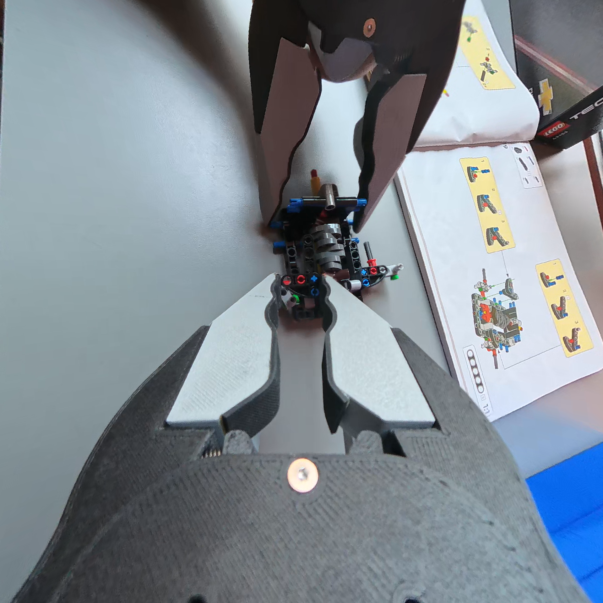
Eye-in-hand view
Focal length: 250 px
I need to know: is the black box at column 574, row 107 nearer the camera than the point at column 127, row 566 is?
Nope.

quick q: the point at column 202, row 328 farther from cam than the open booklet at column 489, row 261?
Nope.

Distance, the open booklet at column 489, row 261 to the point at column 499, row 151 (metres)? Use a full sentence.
The distance separating the open booklet at column 489, row 261 and the point at column 499, row 151 is roughly 0.127m.

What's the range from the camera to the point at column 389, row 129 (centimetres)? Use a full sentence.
The range from the camera to the point at column 389, row 129 is 15.0cm.

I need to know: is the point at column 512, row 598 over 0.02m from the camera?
Yep.

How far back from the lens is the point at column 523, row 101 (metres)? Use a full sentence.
From the lens, the point at column 523, row 101 is about 0.272m away.

